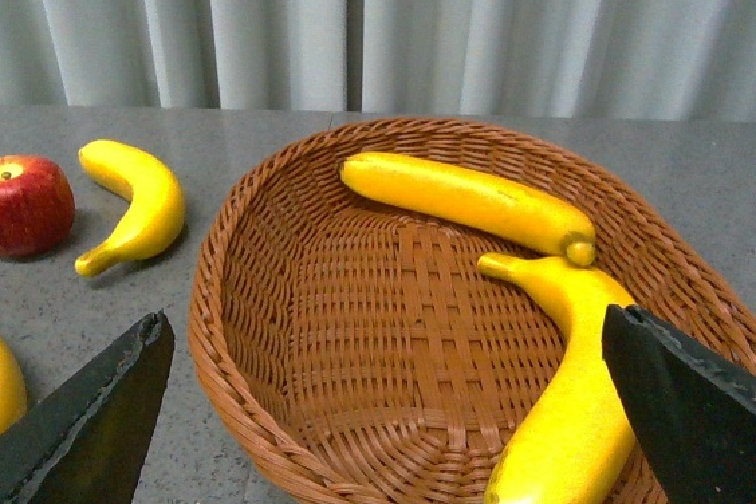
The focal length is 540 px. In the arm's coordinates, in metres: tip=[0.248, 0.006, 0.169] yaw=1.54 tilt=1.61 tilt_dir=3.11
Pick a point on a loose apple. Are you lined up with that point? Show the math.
Loose apple: pixel (16, 205)
Going straight down, the gripper lands: below the picture
Offset right in the picture ≈ -0.220 m
Offset up in the picture ≈ 0.235 m
Picture right, in the arm's axes = (cos(yaw), sin(yaw)) = (cos(1.54), sin(1.54)) = (0.031, 1.000)
Picture up, in the arm's axes = (-sin(yaw), cos(yaw)) = (-1.000, 0.031)
Move = offset right * picture right + offset up * picture up = -0.220 * (0.031, 1.000) + 0.235 * (-1.000, 0.031) = (-0.242, -0.213) m
Goal = tip + move = (0.248, 0.006) + (-0.242, -0.213) = (0.006, -0.207) m
Length of the move = sqrt((-0.242)^2 + (-0.213)^2) = 0.322 m
Lined up (within 0.02 m)? 0.322 >= 0.02, so no
